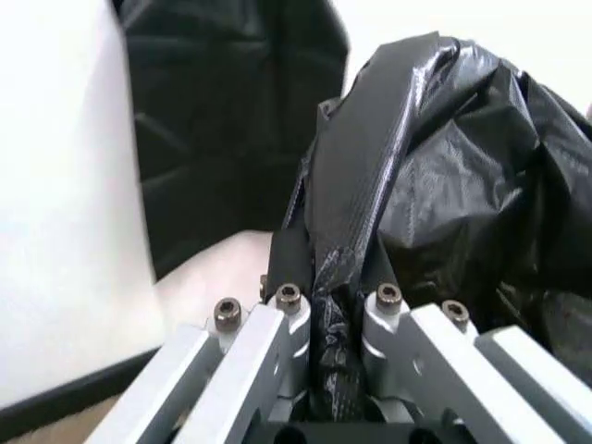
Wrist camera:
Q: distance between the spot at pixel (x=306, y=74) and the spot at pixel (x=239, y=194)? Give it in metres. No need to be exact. 0.16 m
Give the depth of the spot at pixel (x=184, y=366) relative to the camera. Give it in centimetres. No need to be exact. 7 cm
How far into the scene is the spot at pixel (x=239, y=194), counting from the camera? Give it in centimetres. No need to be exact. 45 cm
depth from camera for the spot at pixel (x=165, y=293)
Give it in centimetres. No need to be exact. 49 cm
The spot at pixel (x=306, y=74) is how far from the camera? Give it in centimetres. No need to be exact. 43 cm
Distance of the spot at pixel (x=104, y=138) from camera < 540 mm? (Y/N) Y
